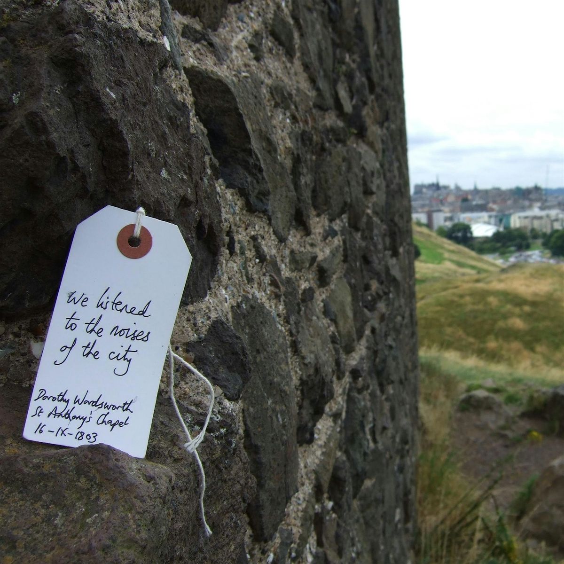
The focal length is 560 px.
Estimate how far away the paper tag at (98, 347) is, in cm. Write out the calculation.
Edges: (139, 213), (83, 445)
Physical size ≈ 25.6 cm
Size in the image = √((139 − 83)² + (445 − 213)²) = 239 px
Distance from the camera = focal length × physical size ÷ size in the image = 560 × 25.6 ÷ 239 = 60.0 cm
